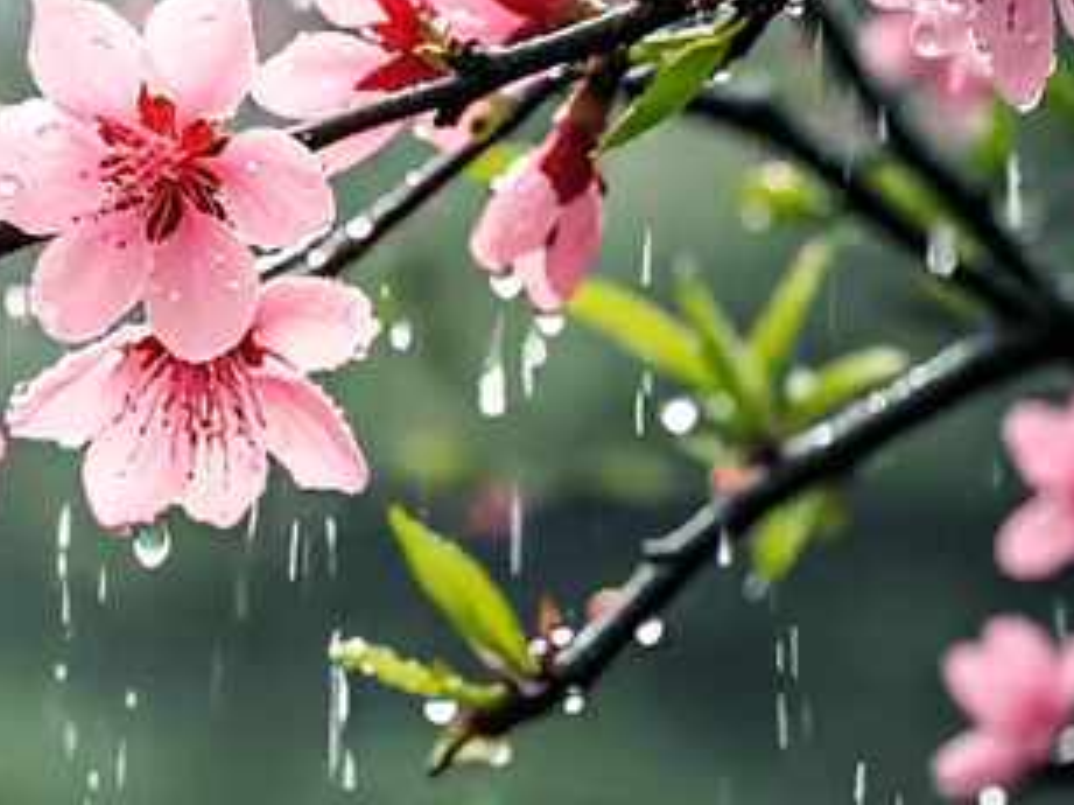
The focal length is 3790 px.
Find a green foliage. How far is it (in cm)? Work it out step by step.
Pixel: (463, 596)
Edge pixels: (390, 509), (533, 673)
Span in pixels = √((533 − 390)² + (673 − 509)²) = 218 px
Real span ≈ 2.6 cm
Depth = focal length × real span / span in pixels = 3790 × 2.6 / 218 = 45.2 cm
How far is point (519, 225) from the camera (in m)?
0.399
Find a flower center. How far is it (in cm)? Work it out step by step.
Pixel: (159, 166)
Edge pixels: (141, 89), (176, 229)
Span in pixels = √((176 − 141)² + (229 − 89)²) = 144 px
Real span ≈ 1.4 cm
Depth = focal length × real span / span in pixels = 3790 × 1.4 / 144 = 36.8 cm
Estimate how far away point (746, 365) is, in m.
0.649
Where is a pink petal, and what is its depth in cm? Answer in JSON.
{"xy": [29, 166], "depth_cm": 35.9}
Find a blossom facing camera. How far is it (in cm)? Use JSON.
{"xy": [145, 169], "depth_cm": 36.8}
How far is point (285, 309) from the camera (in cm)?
37.5
